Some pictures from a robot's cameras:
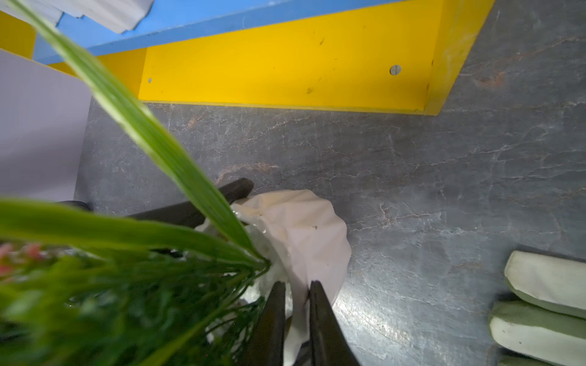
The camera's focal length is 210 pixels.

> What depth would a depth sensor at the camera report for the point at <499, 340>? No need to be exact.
Looks like 15 cm.
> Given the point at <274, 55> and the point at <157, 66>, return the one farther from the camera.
It would be the point at <157, 66>.
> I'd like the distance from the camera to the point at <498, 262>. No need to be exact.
That's 16 cm.
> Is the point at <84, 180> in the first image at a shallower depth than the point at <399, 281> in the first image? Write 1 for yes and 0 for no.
0
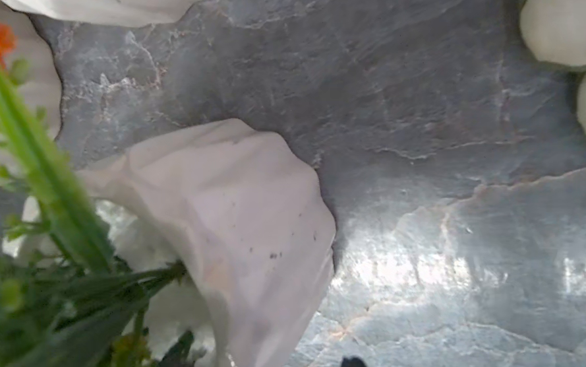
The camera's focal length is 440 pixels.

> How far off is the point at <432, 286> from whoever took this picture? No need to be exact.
It's 17 cm away.
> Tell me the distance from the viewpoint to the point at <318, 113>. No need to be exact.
The camera is 17 cm from the point at <318, 113>.
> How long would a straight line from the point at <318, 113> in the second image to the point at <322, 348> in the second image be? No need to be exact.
I get 9 cm.
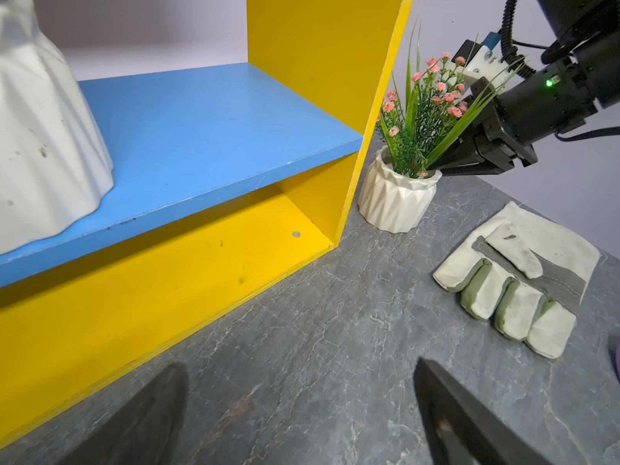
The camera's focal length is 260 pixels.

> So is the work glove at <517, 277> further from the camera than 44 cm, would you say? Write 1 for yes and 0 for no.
0
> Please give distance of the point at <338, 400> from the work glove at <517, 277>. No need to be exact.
About 27 cm apart.
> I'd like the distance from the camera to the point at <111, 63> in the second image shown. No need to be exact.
Somewhere near 20 cm.
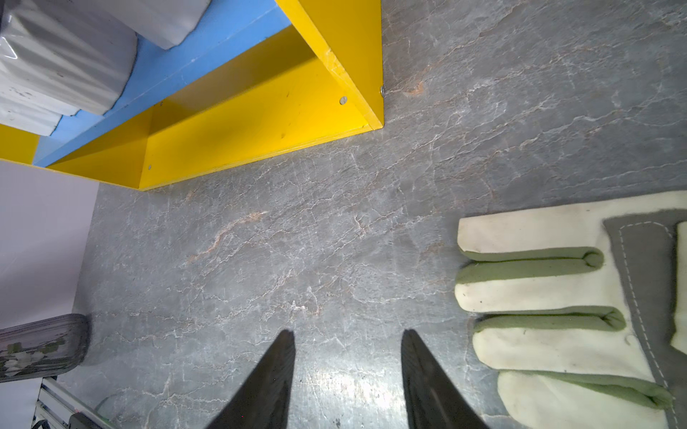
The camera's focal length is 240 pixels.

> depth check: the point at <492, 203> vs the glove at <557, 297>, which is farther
The point at <492, 203> is the farther one.
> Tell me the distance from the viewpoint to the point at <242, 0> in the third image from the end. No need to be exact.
Depth: 17 cm.
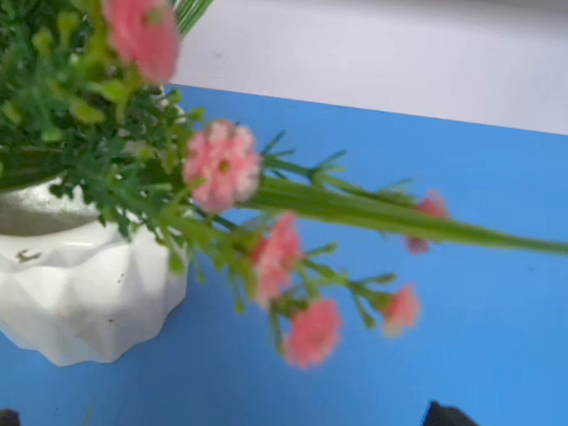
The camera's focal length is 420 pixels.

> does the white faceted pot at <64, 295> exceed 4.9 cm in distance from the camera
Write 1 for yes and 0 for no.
1
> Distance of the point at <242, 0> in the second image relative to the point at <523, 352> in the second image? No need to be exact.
I'd say 16 cm.
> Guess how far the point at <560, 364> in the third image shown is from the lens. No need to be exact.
Depth: 28 cm.
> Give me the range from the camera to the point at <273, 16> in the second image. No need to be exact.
It's roughly 17 cm from the lens.
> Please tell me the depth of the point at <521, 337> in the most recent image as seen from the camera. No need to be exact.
Its depth is about 21 cm.
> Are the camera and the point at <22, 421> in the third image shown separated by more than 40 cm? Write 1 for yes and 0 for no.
0
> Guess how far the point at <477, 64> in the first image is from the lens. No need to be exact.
About 18 cm from the camera.
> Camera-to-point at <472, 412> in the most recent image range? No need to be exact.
Roughly 19 cm from the viewpoint.
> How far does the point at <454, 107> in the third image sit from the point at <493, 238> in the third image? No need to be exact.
Looks like 20 cm.
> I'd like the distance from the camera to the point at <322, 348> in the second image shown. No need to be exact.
20 cm, roughly.
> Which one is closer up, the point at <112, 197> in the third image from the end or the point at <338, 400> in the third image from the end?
The point at <112, 197> in the third image from the end is the nearer one.
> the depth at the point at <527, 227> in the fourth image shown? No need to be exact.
The camera is 17 cm from the point at <527, 227> in the fourth image shown.
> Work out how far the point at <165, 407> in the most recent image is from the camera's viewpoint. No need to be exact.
About 16 cm from the camera.
